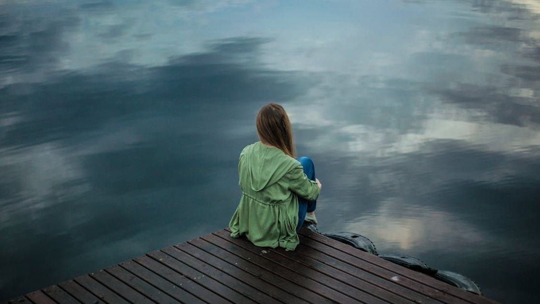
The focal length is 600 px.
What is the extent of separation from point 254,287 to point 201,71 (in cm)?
753

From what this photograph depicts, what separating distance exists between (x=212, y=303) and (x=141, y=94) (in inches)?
270

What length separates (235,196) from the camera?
691 cm

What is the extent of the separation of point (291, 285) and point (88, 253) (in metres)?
3.11

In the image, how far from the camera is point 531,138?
320 inches

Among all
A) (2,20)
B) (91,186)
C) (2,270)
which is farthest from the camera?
(2,20)

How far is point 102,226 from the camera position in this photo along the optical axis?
20.8 feet

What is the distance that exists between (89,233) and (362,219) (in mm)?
2859

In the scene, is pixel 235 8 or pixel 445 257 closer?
pixel 445 257

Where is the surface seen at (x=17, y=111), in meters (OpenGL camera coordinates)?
(-3.89, 0.63, -9.29)

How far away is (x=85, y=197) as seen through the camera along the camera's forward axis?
6.87 meters

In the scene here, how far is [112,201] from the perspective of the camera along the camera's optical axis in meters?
6.77

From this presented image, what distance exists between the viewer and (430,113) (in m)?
8.98

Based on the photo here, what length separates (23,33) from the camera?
13.0m

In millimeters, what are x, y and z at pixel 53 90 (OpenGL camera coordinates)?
(-3593, 1019, -9984)

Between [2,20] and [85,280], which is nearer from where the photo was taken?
[85,280]

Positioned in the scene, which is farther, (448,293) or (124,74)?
(124,74)

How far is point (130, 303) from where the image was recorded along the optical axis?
3.31m

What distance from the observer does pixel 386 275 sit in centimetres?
359

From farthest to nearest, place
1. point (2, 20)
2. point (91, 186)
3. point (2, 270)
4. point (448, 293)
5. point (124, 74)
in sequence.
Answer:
point (2, 20) > point (124, 74) > point (91, 186) > point (2, 270) > point (448, 293)

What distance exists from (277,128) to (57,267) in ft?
10.2

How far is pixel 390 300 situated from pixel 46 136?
6445mm

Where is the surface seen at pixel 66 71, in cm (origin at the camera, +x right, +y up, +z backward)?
(-368, 145, -1091)
